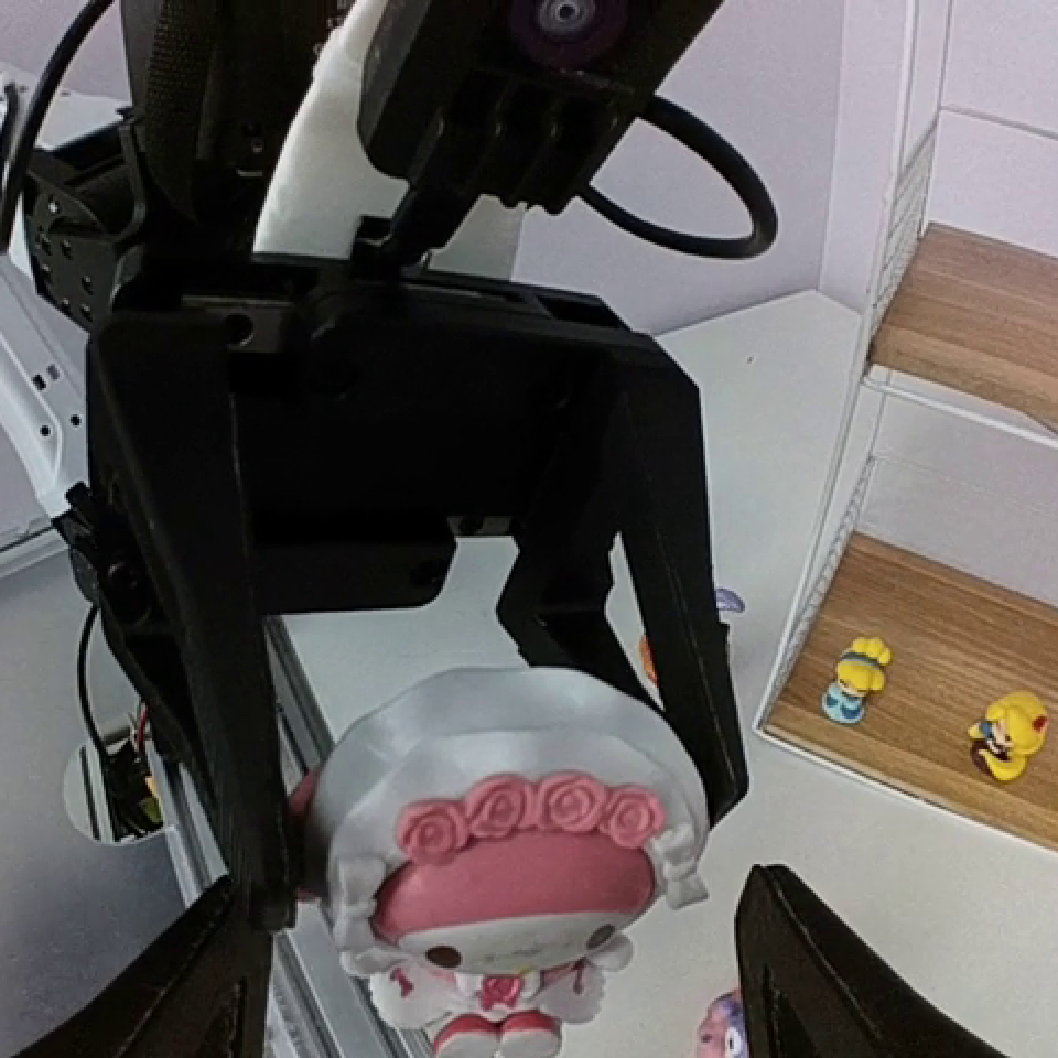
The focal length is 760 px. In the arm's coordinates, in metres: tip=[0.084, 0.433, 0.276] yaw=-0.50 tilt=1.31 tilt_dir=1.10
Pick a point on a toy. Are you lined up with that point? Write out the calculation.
Toy: at (862, 666)
Going straight down, the gripper lands at: (501, 916)
Offset right in the image ≈ 0.178 m
Offset up in the image ≈ 0.196 m
Image right, in the arm's axes = (cos(yaw), sin(yaw)) = (cos(-0.50), sin(-0.50)) = (0.878, -0.479)
Image up, in the arm's axes = (-sin(yaw), cos(yaw)) = (0.479, 0.878)
Move = offset right * image right + offset up * image up = 0.178 * (0.878, -0.479) + 0.196 * (0.479, 0.878) = (0.250, 0.087) m
Target = tip + move = (0.084, 0.433) + (0.250, 0.087) = (0.334, 0.520) m
Length of the move = sqrt(0.250^2 + 0.087^2) = 0.265 m
Lined up (within 0.02 m)? 0.265 >= 0.02, so no
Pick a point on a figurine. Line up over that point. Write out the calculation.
Figurine: at (1010, 732)
Going straight down, the gripper lands at: (501, 916)
Offset right in the image ≈ 0.252 m
Offset up in the image ≈ 0.141 m
Image right, in the arm's axes = (cos(yaw), sin(yaw)) = (cos(-0.50), sin(-0.50)) = (0.878, -0.479)
Image up, in the arm's axes = (-sin(yaw), cos(yaw)) = (0.479, 0.878)
Move = offset right * image right + offset up * image up = 0.252 * (0.878, -0.479) + 0.141 * (0.479, 0.878) = (0.289, 0.003) m
Target = tip + move = (0.084, 0.433) + (0.289, 0.003) = (0.373, 0.436) m
Length of the move = sqrt(0.289^2 + 0.003^2) = 0.289 m
Already lined up (within 0.02 m)? 0.289 >= 0.02, so no
